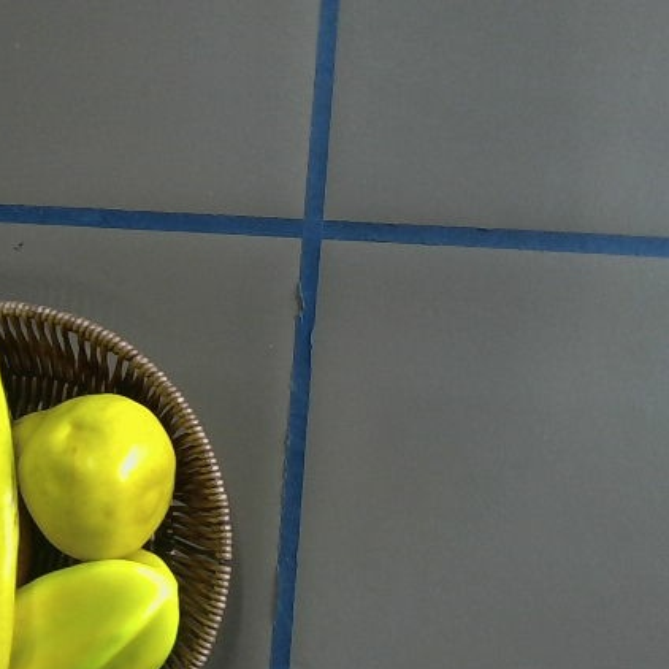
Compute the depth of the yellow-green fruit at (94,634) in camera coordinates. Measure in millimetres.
Roughly 314 millimetres
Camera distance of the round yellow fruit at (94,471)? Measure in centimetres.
Roughly 30.6 centimetres
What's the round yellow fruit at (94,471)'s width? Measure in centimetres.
Roughly 6.6 centimetres
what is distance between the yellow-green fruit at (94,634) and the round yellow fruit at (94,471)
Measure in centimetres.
Roughly 7.1 centimetres
